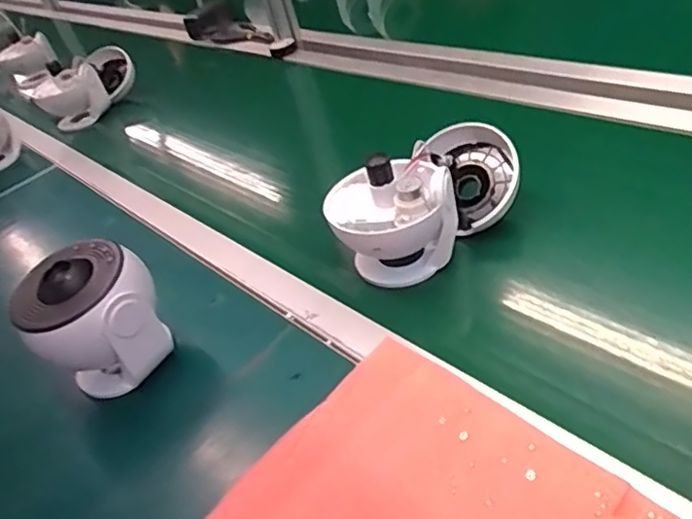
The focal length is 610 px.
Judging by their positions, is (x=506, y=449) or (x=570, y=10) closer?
(x=506, y=449)

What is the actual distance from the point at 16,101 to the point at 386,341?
1.352 meters

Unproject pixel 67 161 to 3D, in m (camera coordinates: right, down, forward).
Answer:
(-0.500, -0.176, 1.115)

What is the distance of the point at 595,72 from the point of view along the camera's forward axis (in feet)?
2.637

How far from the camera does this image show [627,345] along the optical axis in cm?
46.7

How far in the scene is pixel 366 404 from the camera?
0.469m

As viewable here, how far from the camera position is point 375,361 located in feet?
1.643

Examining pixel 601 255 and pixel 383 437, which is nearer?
pixel 383 437

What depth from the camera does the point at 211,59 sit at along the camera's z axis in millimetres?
1349

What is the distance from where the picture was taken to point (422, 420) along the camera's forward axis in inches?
17.60

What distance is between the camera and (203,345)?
2.005ft

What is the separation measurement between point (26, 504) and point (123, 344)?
5.85 inches

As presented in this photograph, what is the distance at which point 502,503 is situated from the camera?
385 mm

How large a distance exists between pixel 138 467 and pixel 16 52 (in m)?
1.306

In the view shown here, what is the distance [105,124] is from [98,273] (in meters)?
0.701

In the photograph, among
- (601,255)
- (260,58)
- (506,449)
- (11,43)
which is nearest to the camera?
(506,449)

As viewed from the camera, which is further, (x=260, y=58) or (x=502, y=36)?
(x=502, y=36)

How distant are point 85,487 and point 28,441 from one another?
0.097 meters

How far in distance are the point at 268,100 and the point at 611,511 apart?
1.100 metres

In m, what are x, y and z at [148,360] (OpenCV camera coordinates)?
(-0.176, 0.090, 0.553)

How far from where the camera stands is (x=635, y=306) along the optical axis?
28.61 inches

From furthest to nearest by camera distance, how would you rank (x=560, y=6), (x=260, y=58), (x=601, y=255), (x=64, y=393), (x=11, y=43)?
(x=560, y=6), (x=11, y=43), (x=260, y=58), (x=601, y=255), (x=64, y=393)

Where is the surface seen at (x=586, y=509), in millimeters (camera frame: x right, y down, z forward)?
(145, 151, 367)
